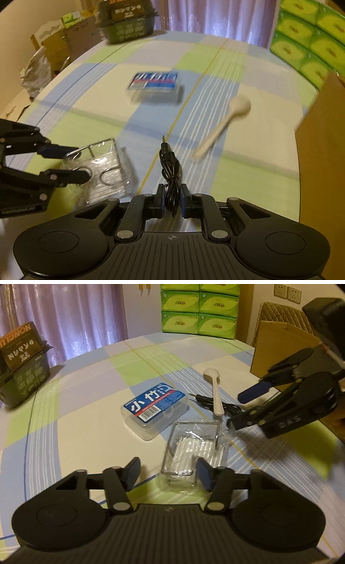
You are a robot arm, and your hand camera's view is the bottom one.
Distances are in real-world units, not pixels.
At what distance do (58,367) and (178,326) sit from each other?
0.422 meters

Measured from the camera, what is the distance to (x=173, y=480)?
0.502 ft

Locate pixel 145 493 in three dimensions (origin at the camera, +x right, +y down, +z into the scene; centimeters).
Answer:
(-2.5, 7.7, 15.8)

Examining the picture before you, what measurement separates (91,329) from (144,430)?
4.173ft

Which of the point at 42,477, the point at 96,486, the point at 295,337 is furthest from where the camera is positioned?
the point at 295,337

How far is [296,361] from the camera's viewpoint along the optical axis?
14.8cm

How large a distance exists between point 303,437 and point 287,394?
140 millimetres

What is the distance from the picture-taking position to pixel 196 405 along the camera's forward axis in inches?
9.90

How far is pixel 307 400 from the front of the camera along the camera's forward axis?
9.5cm

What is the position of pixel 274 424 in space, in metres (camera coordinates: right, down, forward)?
(0.094, 0.003, 0.121)

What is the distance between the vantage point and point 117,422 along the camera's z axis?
22.9 centimetres

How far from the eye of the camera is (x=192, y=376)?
0.309 metres

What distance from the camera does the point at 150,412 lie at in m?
0.198

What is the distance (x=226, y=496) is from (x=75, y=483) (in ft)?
0.279

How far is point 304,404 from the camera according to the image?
9.5 centimetres

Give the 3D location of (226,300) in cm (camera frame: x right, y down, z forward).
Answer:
(18.7, -39.5, 38.9)

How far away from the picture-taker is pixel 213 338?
48.2 cm

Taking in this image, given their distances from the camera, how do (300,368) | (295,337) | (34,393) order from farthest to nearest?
(34,393) → (295,337) → (300,368)

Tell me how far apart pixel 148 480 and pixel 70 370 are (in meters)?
0.361

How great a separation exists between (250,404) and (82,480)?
0.267 m

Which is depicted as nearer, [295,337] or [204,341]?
[295,337]

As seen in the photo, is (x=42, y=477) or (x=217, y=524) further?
(x=42, y=477)
